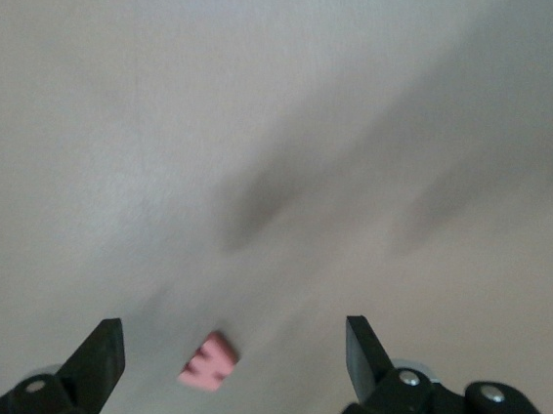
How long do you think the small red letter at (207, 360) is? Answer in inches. 1.4 in
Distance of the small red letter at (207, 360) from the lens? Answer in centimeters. 22.4 cm
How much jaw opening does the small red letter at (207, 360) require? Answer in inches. 1.0 in
